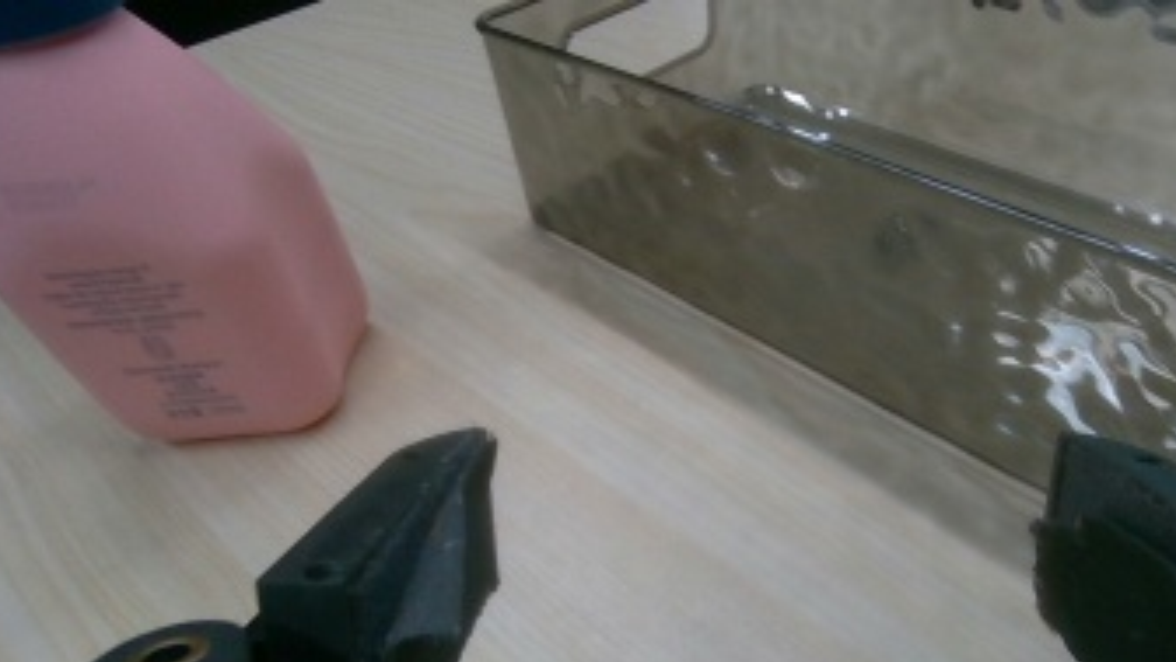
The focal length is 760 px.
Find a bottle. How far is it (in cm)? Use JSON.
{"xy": [145, 264], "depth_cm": 18.2}
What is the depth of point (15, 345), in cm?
27.5
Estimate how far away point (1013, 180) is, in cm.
30.6
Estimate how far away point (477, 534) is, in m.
0.089
